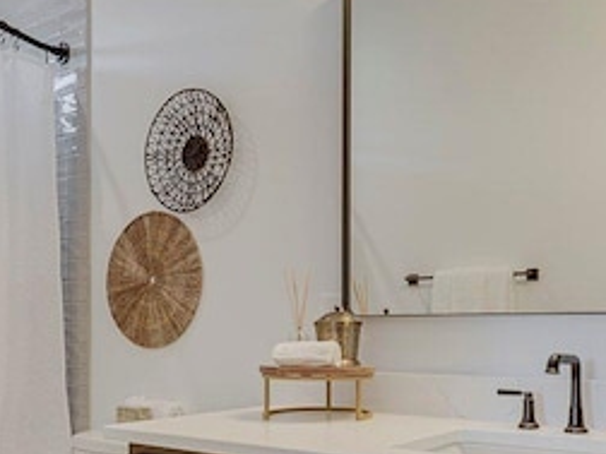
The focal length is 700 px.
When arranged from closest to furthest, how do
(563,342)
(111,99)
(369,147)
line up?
1. (563,342)
2. (369,147)
3. (111,99)

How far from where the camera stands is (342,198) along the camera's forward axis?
1.82 meters

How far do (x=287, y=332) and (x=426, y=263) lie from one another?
1.51 feet

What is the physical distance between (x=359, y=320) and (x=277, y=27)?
2.83 ft

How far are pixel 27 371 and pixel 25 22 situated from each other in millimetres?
1365

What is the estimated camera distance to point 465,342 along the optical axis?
159 centimetres

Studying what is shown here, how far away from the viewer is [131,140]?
2.41 metres

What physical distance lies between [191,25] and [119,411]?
1.19 m

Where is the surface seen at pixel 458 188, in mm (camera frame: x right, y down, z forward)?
(361, -81, 1623)

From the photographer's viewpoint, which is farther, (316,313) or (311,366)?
(316,313)

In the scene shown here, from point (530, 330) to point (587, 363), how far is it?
144 millimetres

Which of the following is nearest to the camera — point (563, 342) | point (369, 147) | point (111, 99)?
point (563, 342)

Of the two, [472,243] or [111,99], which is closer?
[472,243]

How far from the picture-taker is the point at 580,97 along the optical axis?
4.81 ft

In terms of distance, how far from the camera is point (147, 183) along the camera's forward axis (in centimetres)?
233

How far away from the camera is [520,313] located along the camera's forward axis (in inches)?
58.9

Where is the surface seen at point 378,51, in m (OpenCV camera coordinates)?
(0.19, -0.42, 1.81)

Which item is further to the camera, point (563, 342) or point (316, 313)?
point (316, 313)

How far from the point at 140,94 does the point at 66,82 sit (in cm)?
43

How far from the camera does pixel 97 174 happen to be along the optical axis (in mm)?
2510

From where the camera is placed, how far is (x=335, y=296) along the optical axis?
182 centimetres

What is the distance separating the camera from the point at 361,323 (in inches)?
68.2

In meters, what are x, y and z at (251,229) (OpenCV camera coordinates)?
(-0.14, 0.02, 2.02)
